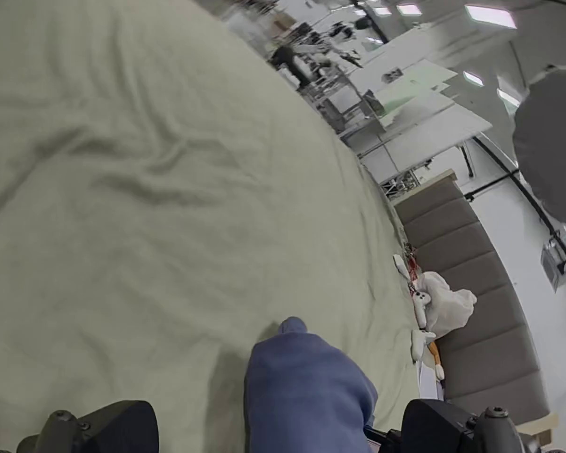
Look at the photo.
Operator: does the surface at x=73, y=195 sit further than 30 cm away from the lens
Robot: no
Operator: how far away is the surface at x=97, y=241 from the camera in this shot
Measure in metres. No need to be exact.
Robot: 0.14 m
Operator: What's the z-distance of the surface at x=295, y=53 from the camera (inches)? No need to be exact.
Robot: 134 in
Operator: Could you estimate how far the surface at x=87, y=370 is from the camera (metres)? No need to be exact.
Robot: 0.10 m
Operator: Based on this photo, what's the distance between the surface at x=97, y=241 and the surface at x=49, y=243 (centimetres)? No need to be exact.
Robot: 3 cm
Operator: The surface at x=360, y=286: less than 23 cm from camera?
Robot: no
